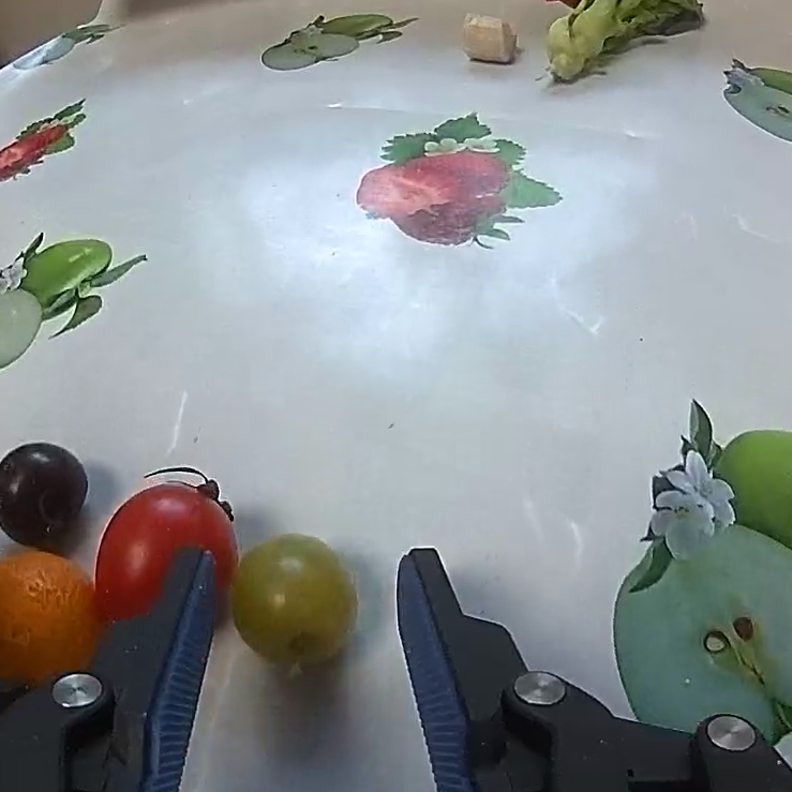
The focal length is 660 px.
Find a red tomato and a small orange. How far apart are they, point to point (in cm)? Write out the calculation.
Red tomato: at (163, 521), depth ≈ 13.1 cm
Small orange: at (31, 603), depth ≈ 12.7 cm
Gap across the image ≈ 3.4 cm
Depth gap = 13.1 - 12.7 = 0.4 cm
Distance = √(gap across the image² + depth gap²) = √(3.4² + 0.4²) = 3.4 cm
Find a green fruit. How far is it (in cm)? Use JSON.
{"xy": [741, 632], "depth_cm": 11.2}
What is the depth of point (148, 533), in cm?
13.0
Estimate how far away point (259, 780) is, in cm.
11.9
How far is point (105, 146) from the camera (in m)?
0.329
